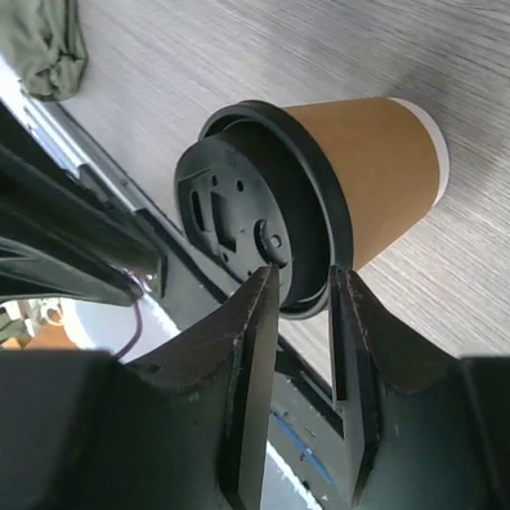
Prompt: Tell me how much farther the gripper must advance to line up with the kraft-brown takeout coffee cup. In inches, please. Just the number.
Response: 1.4

